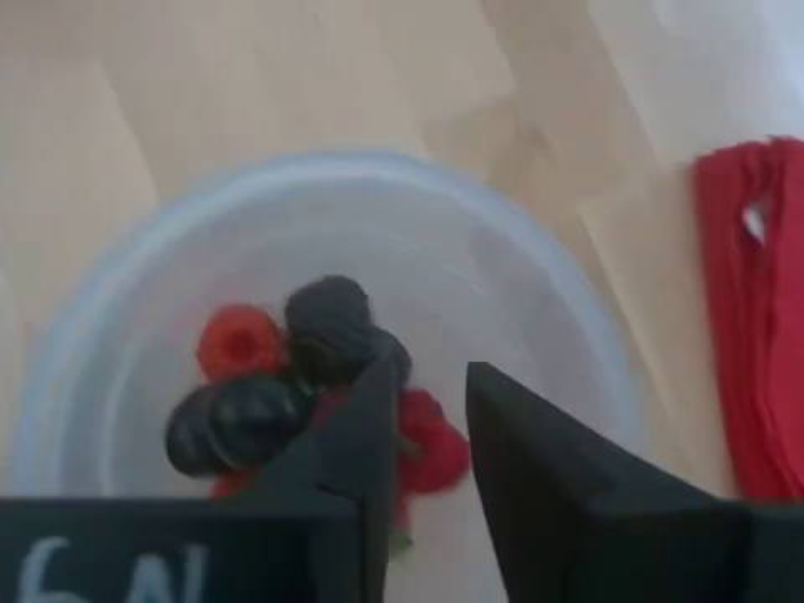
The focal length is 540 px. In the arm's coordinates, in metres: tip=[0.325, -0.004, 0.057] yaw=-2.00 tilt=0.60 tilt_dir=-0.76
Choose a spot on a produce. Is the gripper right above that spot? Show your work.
Produce: at (292, 372)
Spot straight below the gripper: (374, 400)
Offset right in the image ~ -0.028 m
Offset up in the image ~ 0.007 m
Image right, in the arm's axes = (cos(yaw), sin(yaw)) = (cos(-2.00), sin(-2.00)) = (-0.416, -0.909)
Image up, in the arm's axes = (-sin(yaw), cos(yaw)) = (0.909, -0.416)
Move = offset right * image right + offset up * image up = -0.028 * (-0.416, -0.909) + 0.007 * (0.909, -0.416) = (0.018, 0.023) m
New position = tip + move = (0.325, -0.004) + (0.018, 0.023) = (0.343, 0.019) m
Distance to move = sqrt(0.018**2 + 0.023**2) = 0.029 m
Lined up (within 0.02 m)? 0.029 >= 0.02, so no
